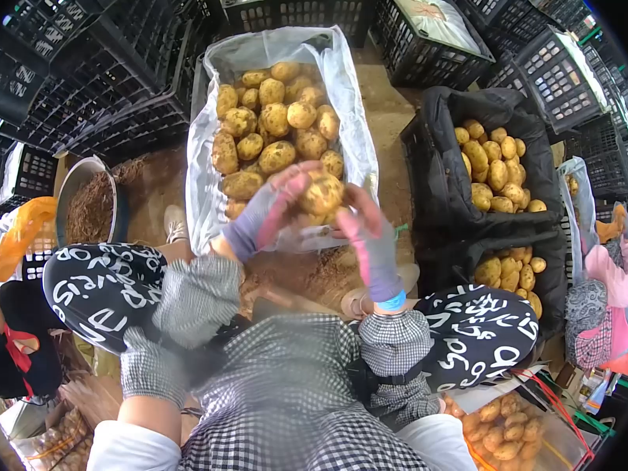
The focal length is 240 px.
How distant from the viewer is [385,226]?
13.05 inches

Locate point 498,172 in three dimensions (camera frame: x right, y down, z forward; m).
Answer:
(0.530, -0.182, 0.525)

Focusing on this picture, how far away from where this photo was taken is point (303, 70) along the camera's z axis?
527mm

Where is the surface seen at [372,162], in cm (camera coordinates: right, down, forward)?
(10.9, -13.6, 42.9)

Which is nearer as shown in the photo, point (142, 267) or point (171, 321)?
point (171, 321)

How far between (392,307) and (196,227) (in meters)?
0.357

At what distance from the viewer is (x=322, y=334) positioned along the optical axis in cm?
40.5

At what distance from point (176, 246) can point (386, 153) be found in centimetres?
69.3

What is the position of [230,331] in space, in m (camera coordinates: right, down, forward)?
(-0.140, 0.163, 0.369)

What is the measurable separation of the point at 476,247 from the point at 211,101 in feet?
2.119

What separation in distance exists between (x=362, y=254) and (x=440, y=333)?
0.208 meters

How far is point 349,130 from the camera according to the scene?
17.48 inches

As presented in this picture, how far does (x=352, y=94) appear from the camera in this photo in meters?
0.434

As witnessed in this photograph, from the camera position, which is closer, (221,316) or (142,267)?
(221,316)

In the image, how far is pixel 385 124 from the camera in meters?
0.748

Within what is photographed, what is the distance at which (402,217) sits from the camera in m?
0.730

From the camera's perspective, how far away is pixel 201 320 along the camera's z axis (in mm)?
260

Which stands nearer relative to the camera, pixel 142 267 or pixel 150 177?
pixel 142 267

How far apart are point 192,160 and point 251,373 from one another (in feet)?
1.305

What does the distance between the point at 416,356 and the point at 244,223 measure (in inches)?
11.97

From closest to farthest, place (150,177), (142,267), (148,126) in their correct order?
(142,267)
(148,126)
(150,177)

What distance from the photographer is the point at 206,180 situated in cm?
45.6

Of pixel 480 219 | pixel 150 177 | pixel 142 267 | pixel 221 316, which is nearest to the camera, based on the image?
pixel 221 316
